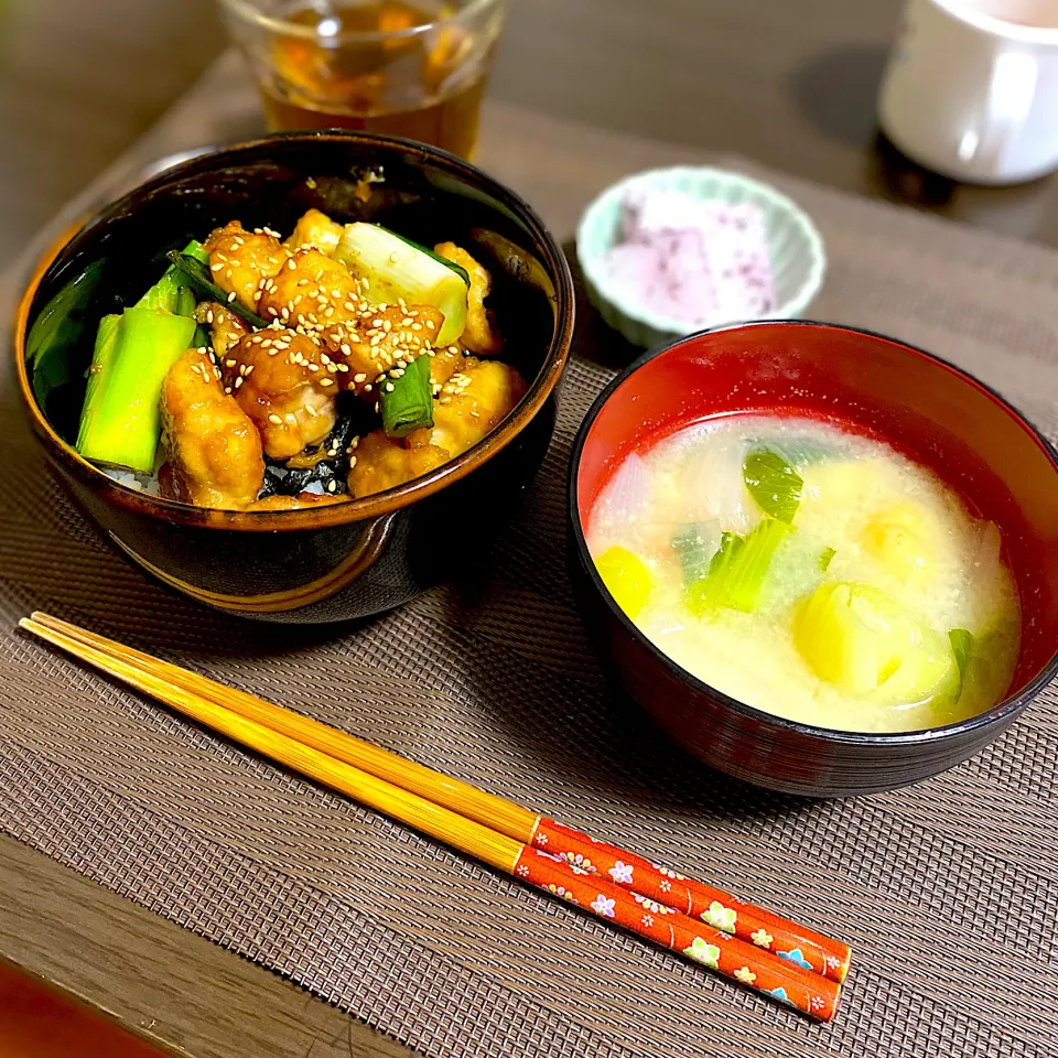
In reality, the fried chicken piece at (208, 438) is 0.022 meters wide.
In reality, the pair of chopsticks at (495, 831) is 0.015 meters wide.
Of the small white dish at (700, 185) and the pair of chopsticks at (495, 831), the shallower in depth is the pair of chopsticks.
